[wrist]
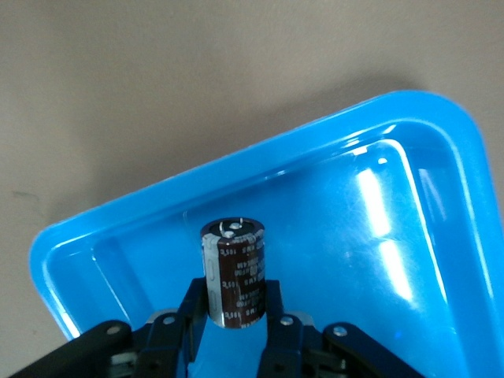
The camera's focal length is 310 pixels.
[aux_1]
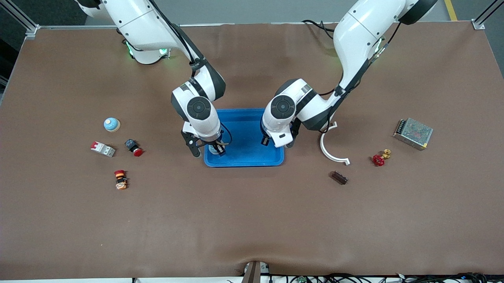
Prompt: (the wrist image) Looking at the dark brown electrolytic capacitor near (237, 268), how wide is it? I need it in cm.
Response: 2.7 cm

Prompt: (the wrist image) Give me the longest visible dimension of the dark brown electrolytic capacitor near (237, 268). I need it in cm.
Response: 5.0 cm

